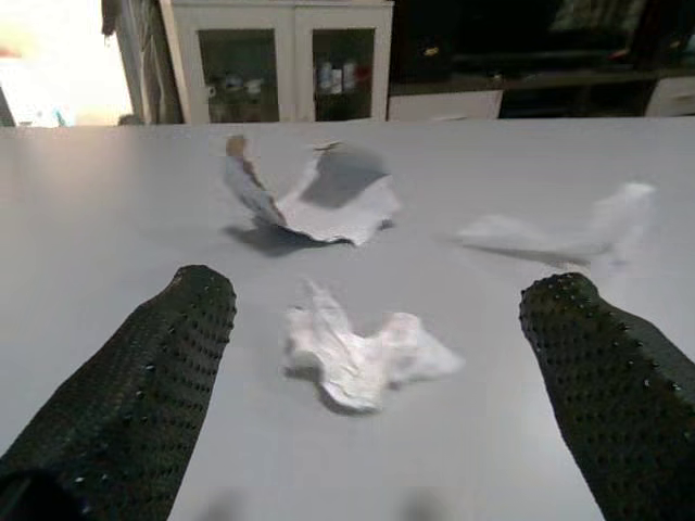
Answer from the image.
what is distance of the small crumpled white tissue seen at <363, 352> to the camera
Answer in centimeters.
Around 23.6 cm.
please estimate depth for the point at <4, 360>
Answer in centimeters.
It's roughly 24.2 cm from the lens.
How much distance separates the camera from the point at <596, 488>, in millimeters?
Roughly 76 mm from the viewpoint.
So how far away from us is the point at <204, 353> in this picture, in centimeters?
I'd estimate 8.4 cm.
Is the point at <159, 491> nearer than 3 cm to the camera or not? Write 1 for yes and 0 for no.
0
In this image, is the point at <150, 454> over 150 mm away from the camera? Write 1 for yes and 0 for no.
0
